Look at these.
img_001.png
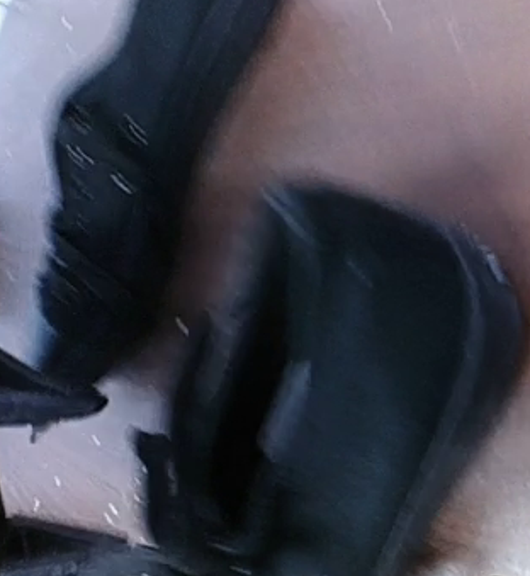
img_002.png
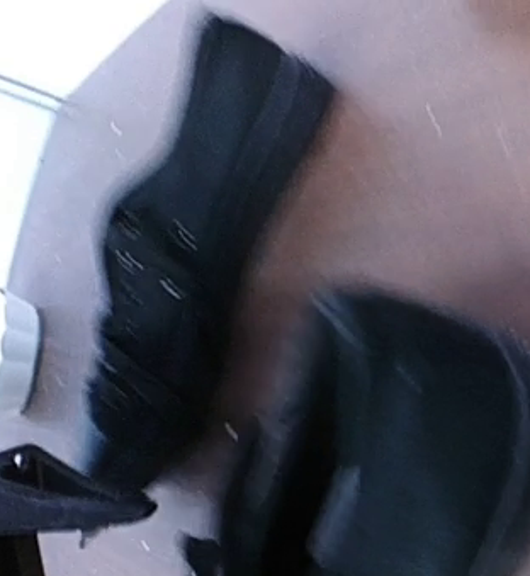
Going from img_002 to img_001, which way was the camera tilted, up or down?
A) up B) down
B
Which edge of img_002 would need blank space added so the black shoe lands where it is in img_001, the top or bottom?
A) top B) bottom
B
